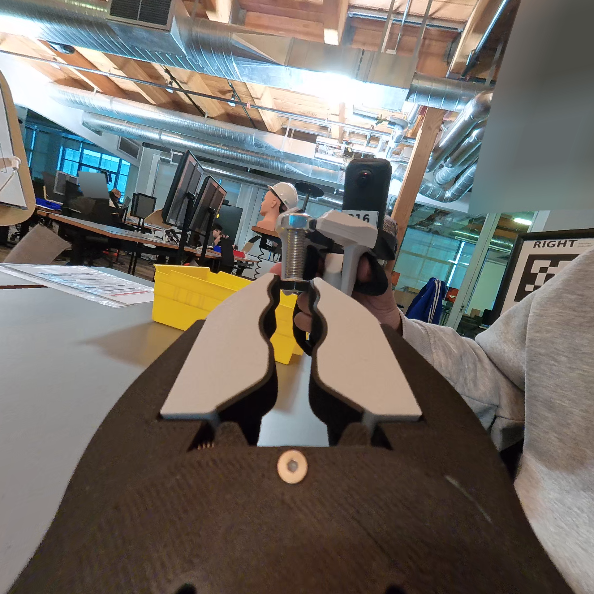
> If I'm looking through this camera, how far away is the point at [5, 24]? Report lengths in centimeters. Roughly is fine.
290
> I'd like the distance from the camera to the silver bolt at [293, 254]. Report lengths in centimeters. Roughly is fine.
14
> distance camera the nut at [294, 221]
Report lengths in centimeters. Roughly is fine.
13
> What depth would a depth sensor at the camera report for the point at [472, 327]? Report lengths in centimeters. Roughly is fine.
436
